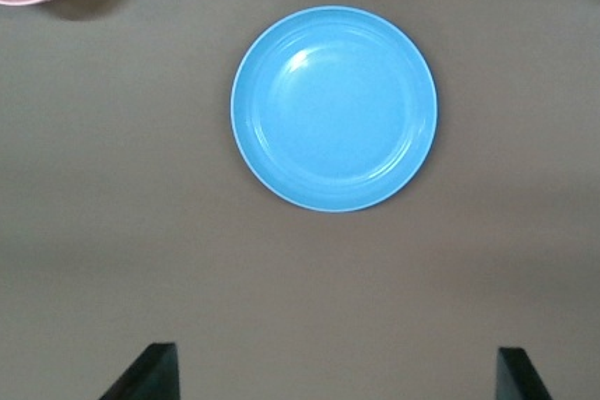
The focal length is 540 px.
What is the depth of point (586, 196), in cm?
56.0
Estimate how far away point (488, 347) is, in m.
0.585
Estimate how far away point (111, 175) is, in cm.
55.6
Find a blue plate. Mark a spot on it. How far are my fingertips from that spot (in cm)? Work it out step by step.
Where the fingertips would meet: pixel (342, 360), depth ≈ 16.4 cm
Blue plate: pixel (333, 91), depth ≈ 53.6 cm
Ahead = object depth - fingertip depth = 53.6 - 16.4 = 37.2 cm
Right of the fingertips ≈ -3.4 cm
Down from the fingertips ≈ -13.0 cm
Straight-line distance = √(ahead² + right² + down²) = √(37.2² + (-3.4)² + (-13.0)²) = 39.6 cm
